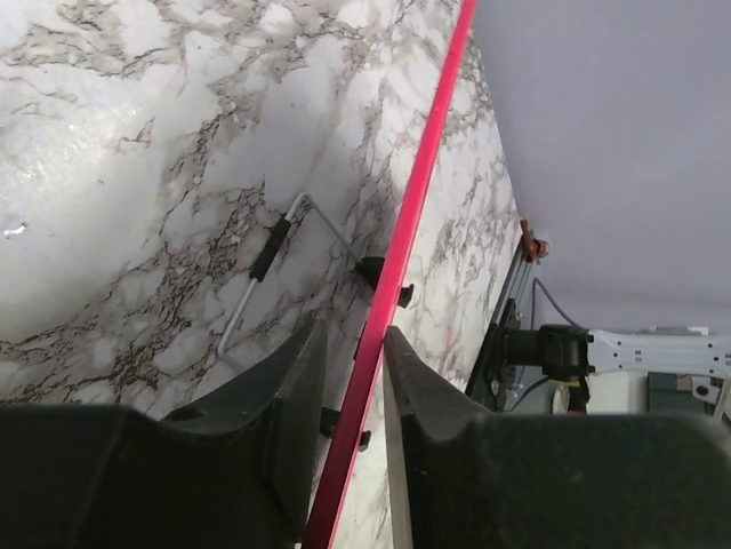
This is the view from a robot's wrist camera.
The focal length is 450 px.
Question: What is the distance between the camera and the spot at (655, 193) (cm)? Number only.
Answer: 81.9

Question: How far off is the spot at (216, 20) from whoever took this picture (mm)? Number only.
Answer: 306

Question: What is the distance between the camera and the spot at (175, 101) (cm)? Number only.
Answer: 27.7

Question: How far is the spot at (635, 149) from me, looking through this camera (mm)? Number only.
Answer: 786

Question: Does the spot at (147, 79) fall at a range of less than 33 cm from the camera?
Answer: yes

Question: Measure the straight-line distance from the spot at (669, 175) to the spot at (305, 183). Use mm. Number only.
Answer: 727

